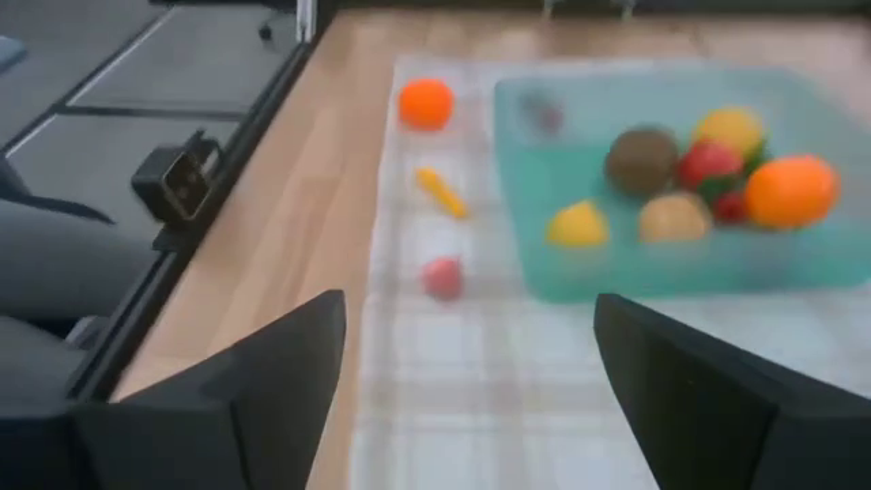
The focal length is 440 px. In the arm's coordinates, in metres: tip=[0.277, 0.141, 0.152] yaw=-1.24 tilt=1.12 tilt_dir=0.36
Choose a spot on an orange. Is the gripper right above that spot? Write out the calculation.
Orange: pixel (794, 185)
Going straight down, the gripper lands: below the image
Error right in the image ≈ 0.232 m
Error up in the image ≈ 0.177 m
Image right, in the arm's axes = (cos(yaw), sin(yaw)) = (cos(-1.24), sin(-1.24)) = (0.325, -0.946)
Image up, in the arm's axes = (-sin(yaw), cos(yaw)) = (0.946, 0.325)
Move = error right * image right + error up * image up = 0.232 * (0.325, -0.946) + 0.177 * (0.946, 0.325) = (0.243, -0.162) m
Target = tip + move = (0.277, 0.141) + (0.243, -0.162) = (0.520, -0.021) m
Distance to move = sqrt(0.243^2 + (-0.162)^2) = 0.292 m
Lined up (within 0.02 m)? 0.292 >= 0.02, so no
